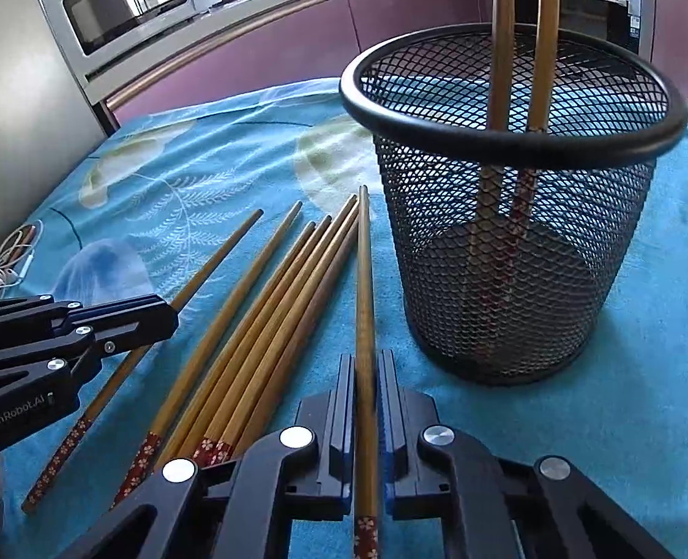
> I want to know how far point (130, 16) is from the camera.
60.1 centimeters
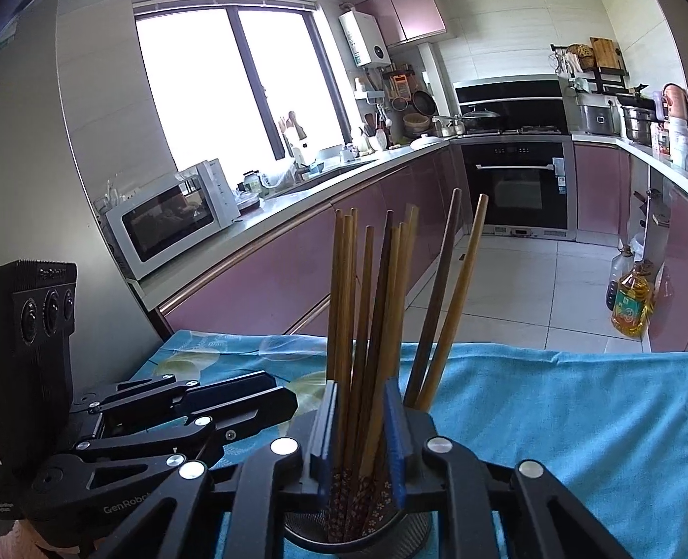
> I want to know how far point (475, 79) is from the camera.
197.8 centimeters
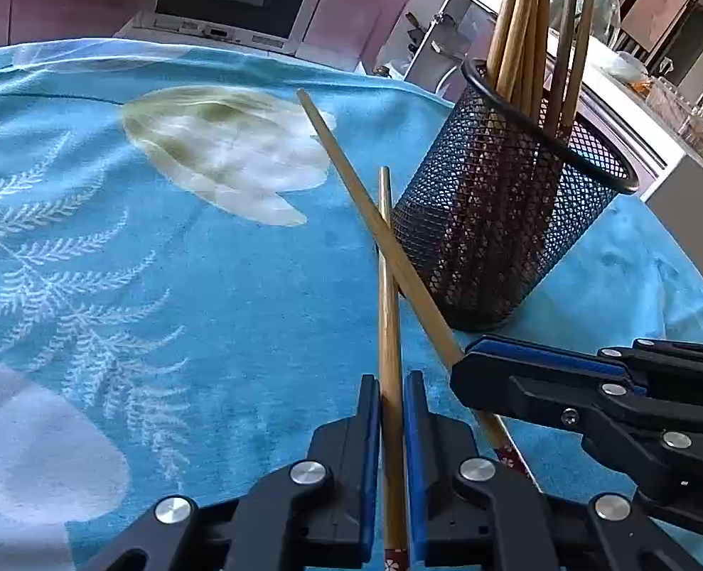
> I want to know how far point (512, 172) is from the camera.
14.6 centimeters
